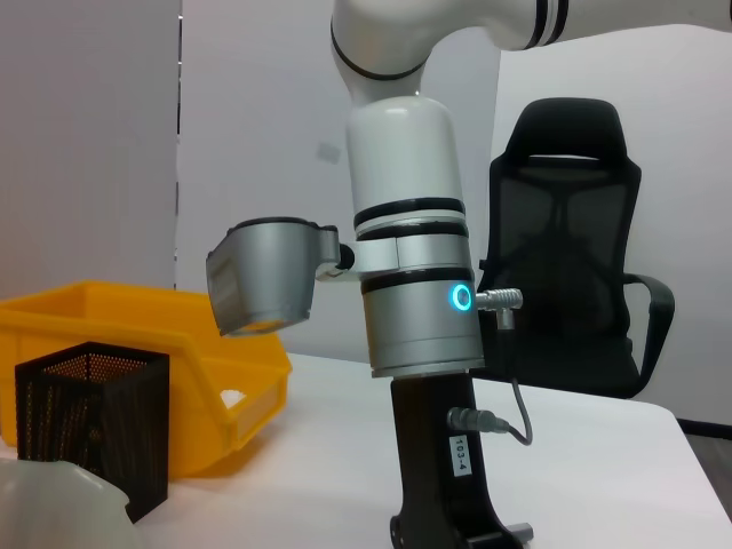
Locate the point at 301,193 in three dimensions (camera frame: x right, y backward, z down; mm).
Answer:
(-72, -887, -106)

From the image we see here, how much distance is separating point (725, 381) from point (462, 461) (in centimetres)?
242.3

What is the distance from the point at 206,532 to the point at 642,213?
2.195 m

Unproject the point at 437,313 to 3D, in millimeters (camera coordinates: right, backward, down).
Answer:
(43, -373, 20)

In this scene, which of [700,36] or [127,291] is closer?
[127,291]

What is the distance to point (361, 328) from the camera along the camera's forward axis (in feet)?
2.975

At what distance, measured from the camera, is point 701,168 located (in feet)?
7.548

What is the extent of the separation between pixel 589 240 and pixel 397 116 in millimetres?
1992

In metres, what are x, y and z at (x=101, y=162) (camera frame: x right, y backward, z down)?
(-0.274, -0.750, -0.122)

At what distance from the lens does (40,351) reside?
54.8cm

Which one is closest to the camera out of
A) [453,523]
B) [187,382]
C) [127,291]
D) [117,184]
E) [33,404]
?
[453,523]

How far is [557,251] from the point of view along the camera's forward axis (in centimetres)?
226.8

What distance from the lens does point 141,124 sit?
2.666ft

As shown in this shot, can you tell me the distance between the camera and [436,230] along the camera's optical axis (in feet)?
1.249

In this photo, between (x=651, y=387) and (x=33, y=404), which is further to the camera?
(x=651, y=387)

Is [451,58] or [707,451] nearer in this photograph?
[451,58]

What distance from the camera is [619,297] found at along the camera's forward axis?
2221 millimetres

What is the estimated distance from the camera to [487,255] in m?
2.354

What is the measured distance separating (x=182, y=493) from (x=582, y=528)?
29.4 centimetres

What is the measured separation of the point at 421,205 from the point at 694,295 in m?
2.295

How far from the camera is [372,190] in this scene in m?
0.392

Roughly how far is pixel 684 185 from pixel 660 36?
1.601 feet

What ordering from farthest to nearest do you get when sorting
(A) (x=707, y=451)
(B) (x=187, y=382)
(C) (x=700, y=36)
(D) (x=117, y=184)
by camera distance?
(A) (x=707, y=451) > (C) (x=700, y=36) > (D) (x=117, y=184) > (B) (x=187, y=382)
